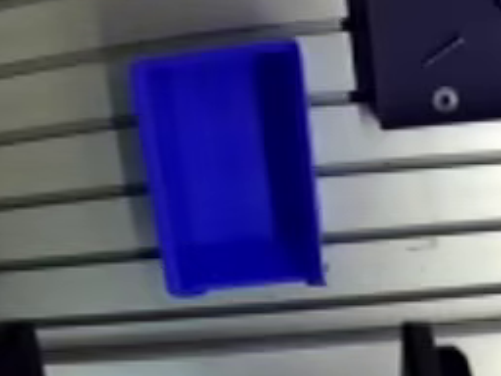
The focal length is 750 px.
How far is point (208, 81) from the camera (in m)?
0.50
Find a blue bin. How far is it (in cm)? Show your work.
Location: (224, 96)
Opposite edges: (214, 50), (243, 284)
Size in the image = √((243 − 214)² + (284 − 50)²) = 236 px
Actual size ≈ 16.0 cm
Distance from the camera = focal length × actual size ÷ size in the image = 750 × 16.0 ÷ 236 = 50.8 cm
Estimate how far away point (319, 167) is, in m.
0.53
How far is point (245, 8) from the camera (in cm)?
48.3
